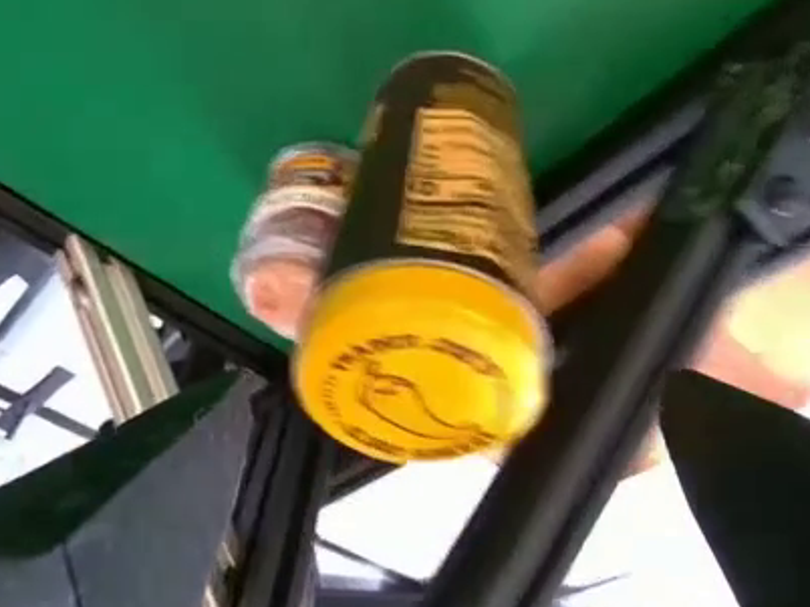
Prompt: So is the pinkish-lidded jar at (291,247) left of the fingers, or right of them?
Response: Pretty sure it's left.

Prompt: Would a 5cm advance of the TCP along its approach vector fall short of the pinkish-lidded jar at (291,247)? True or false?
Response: True

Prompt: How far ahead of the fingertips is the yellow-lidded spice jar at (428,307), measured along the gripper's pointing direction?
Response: Something like 0.020m.

